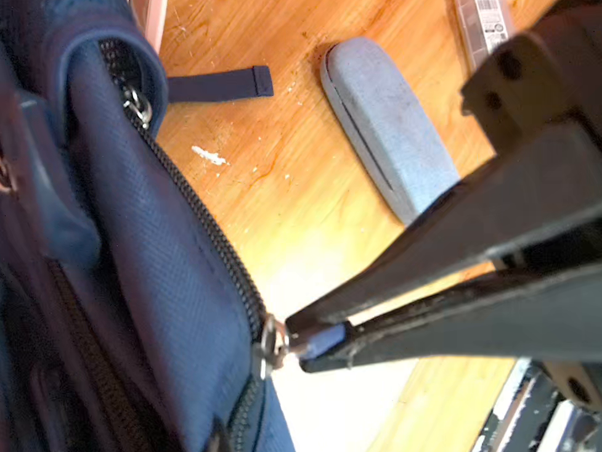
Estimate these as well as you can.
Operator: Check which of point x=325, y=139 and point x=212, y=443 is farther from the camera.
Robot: point x=325, y=139
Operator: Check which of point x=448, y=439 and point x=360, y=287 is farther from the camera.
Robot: point x=448, y=439
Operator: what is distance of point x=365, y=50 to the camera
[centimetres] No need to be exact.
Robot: 36
